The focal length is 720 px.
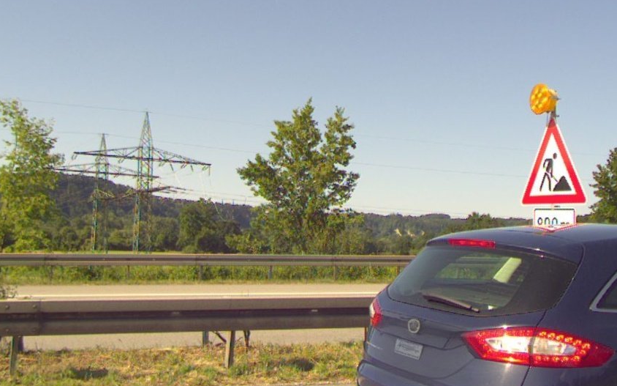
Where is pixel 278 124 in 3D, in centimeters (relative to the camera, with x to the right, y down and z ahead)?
(-117, -247, 2723)

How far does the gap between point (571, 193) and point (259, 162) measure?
759 inches

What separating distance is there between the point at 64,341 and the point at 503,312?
7473mm

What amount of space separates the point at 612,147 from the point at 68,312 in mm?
37663

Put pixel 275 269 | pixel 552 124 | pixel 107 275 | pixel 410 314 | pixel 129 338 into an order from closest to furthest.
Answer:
pixel 410 314 → pixel 552 124 → pixel 129 338 → pixel 107 275 → pixel 275 269

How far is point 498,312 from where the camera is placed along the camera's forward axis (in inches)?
136

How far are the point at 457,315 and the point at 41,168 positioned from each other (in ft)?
70.5

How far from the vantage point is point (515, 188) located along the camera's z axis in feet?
30.0

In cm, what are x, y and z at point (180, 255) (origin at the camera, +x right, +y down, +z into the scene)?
(-353, 167, 1958)

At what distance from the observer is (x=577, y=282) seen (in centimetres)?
353

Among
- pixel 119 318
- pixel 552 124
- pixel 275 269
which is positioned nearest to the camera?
pixel 119 318

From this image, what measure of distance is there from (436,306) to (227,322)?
10.8ft

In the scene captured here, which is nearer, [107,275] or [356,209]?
[107,275]

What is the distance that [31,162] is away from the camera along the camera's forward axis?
22.6 m

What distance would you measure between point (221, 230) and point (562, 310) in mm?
26009

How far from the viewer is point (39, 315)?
19.9 ft

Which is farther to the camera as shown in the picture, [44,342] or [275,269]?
[275,269]

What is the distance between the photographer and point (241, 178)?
27700 mm

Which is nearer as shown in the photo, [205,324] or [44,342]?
[205,324]

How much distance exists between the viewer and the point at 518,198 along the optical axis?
30.6ft

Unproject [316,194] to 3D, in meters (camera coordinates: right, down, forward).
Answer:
(0.28, 0.06, 26.65)

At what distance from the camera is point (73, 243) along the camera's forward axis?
22.0 meters

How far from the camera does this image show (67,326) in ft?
19.8
